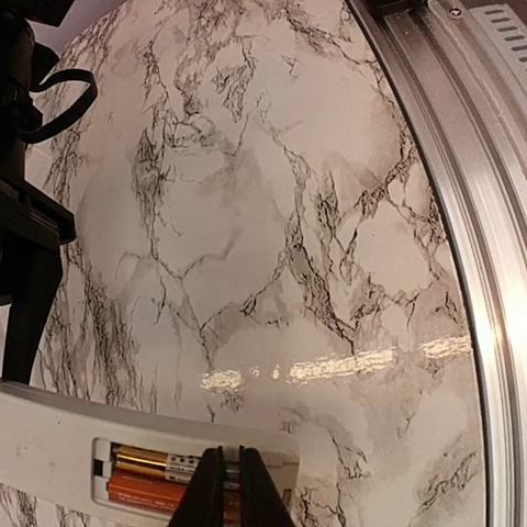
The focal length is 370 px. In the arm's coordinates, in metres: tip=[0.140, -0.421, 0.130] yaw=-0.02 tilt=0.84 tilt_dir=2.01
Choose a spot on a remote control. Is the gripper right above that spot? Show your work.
Remote control: at (45, 434)
Going straight down, the gripper lands at: (327, 420)
Error right in the image ≈ -0.053 m
Error up in the image ≈ 0.005 m, after correcting for the viewing angle (in raw pixels, the point is below the landing spot)
Image right, in the arm's axes = (cos(yaw), sin(yaw)) = (cos(-0.02), sin(-0.02)) = (1.000, -0.020)
Image up, in the arm's axes = (-sin(yaw), cos(yaw)) = (0.020, 1.000)
Move = error right × image right + error up × image up = -0.053 × (1.000, -0.020) + 0.005 × (0.020, 1.000) = (-0.053, 0.006) m
Target = tip + move = (0.140, -0.421) + (-0.053, 0.006) = (0.087, -0.415) m
Length of the move = √((-0.053)² + 0.006²) = 0.053 m
Lined up (within 0.02 m)? 0.053 ≥ 0.02, so no
